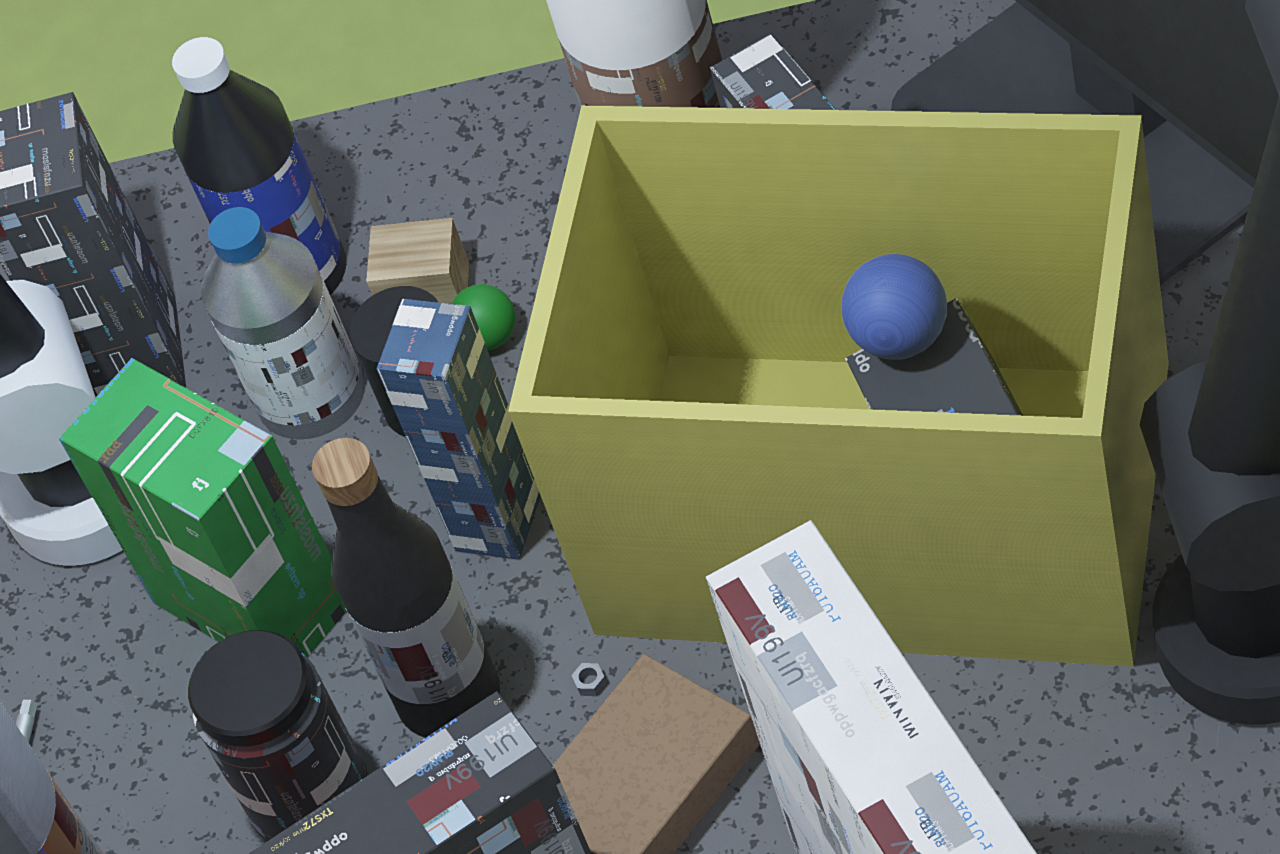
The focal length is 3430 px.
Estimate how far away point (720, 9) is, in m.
3.301
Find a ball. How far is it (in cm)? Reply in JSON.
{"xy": [894, 306], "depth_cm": 181.6}
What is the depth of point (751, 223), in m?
1.890
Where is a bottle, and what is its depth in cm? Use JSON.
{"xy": [249, 155], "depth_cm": 197.5}
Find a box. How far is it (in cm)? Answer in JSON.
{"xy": [83, 241], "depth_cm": 195.0}
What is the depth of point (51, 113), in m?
1.948
